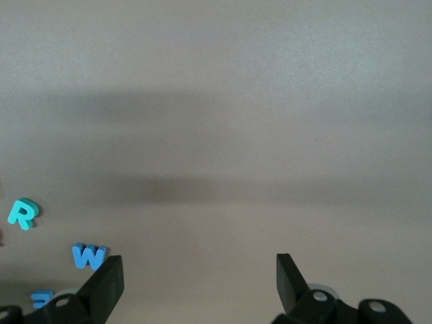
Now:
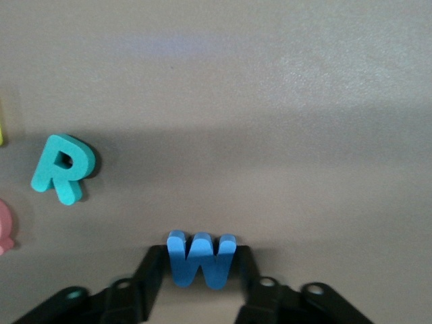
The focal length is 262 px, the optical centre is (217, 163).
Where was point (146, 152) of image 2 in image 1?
[63, 208]
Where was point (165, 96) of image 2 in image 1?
[70, 185]
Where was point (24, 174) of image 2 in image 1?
[4, 213]
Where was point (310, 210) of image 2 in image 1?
[141, 237]
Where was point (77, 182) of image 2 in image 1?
[29, 220]
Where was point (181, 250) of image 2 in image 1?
[79, 252]
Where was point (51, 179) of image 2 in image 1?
[17, 218]
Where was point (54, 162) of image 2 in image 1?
[18, 211]
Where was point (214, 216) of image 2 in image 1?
[96, 237]
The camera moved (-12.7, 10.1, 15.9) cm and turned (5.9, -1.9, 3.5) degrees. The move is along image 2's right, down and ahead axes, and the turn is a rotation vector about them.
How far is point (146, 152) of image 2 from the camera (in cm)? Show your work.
Same point in image 1: (63, 208)
Lens distortion: small
With the camera's turn undone = (63, 208) rotated by (-5.9, 1.9, -3.5) degrees = (75, 244)
Shift in y = 244 - 152 = 92 px
Pixels from centre = 244 - 163 = 81 px
Depth = (focal length * move down - pixels from centre * move ahead) / shift = (262 * 10.1 - 81 * 15.9) / 92 = (2646.2 - 1287.9) / 92 = 1358.3 / 92 = 14.8 cm
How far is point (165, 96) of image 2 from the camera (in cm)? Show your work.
Same point in image 1: (70, 185)
Lens distortion: small
With the camera's turn undone = (70, 185) rotated by (-5.9, 1.9, -3.5) degrees = (81, 221)
Shift in y = 221 - 96 = 125 px
Pixels from centre = 221 - 163 = 58 px
Depth = (focal length * move down - pixels from centre * move ahead) / shift = (262 * 10.1 - 58 * 15.9) / 125 = (2646.2 - 922.2) / 125 = 1724 / 125 = 13.8 cm
